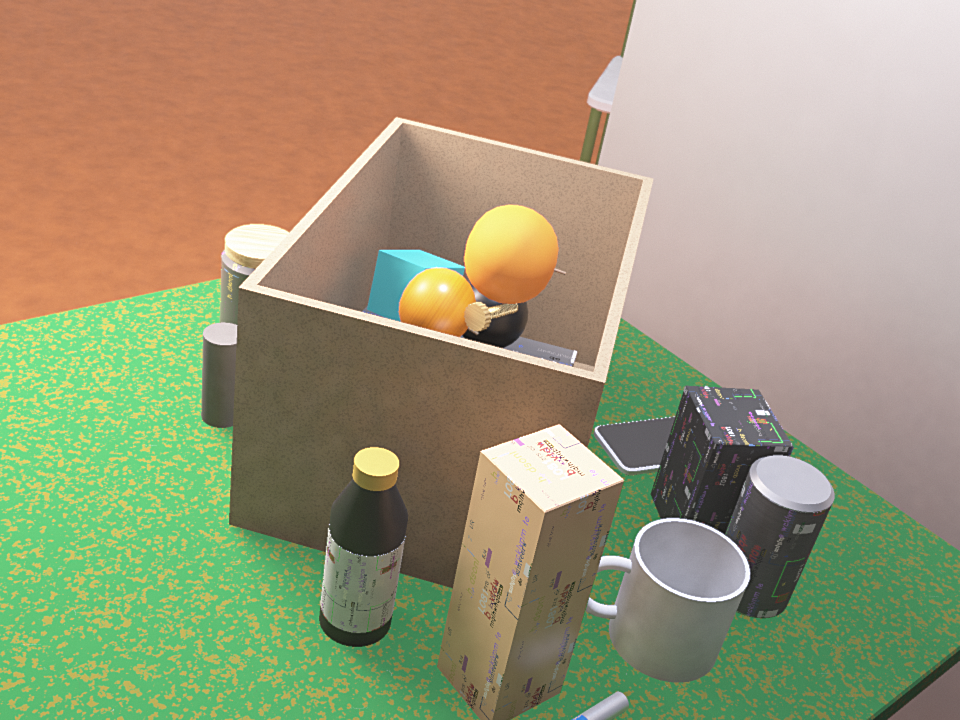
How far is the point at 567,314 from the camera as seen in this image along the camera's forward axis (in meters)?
1.11

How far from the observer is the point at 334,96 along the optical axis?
357.7 cm

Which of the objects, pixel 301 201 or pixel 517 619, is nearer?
pixel 517 619

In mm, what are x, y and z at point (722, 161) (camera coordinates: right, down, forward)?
(305, -249, 1338)

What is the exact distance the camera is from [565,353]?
100.0cm

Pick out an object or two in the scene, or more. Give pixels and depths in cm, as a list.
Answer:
- can [777, 529]: 80.8 cm
- box [526, 570]: 65.0 cm

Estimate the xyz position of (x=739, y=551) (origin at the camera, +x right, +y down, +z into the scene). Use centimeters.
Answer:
(19.4, 14.3, 79.6)

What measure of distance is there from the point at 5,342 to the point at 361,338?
46.0cm

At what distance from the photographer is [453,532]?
0.81 m

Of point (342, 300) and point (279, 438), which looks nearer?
point (279, 438)

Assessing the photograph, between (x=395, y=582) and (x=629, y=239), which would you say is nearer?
(x=395, y=582)

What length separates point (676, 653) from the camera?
77.5 cm

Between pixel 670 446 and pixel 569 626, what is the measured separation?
0.858 feet

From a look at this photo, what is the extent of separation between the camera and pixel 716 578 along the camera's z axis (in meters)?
0.82

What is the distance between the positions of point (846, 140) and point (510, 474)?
75.1 cm

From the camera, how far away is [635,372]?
1148 mm

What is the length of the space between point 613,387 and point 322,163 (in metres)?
2.16

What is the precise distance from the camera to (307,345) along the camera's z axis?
0.75m
